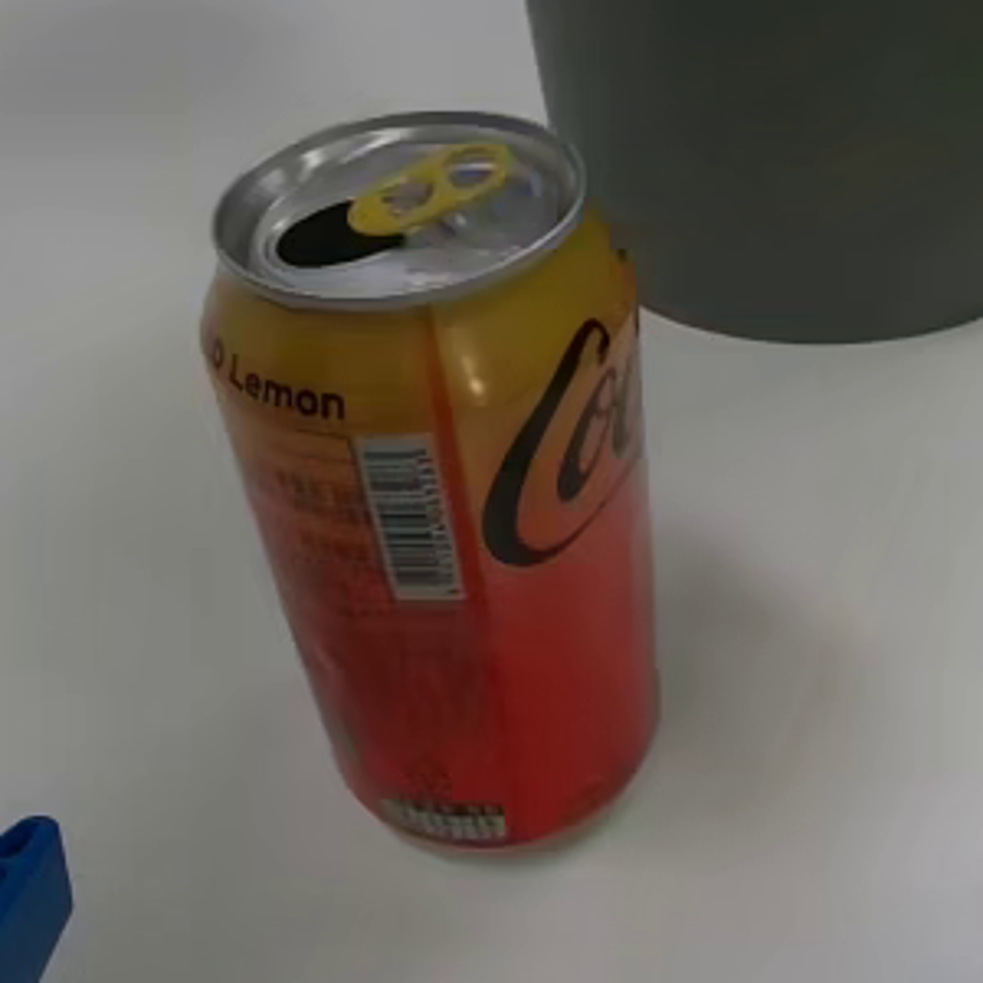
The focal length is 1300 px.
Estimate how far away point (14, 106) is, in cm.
54.7
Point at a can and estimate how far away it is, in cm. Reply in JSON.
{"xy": [440, 476], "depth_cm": 17.9}
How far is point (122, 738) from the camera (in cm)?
27.2
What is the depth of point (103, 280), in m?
0.426
